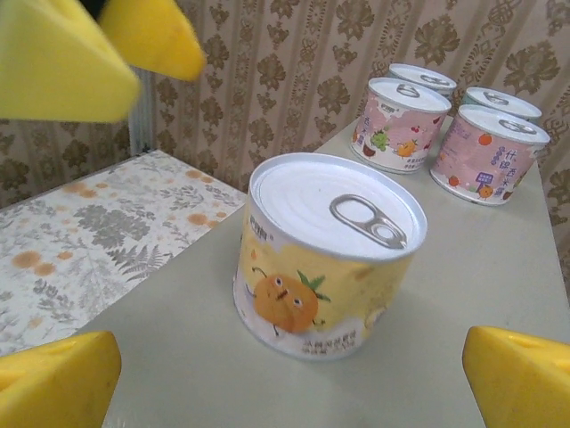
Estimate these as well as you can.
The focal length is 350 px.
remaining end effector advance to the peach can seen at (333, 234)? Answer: 1.6 inches.
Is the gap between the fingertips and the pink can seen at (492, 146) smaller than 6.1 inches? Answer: No.
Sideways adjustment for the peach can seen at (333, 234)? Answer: Right 0.6 inches.
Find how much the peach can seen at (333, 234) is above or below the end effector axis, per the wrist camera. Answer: Up 0.5 inches.
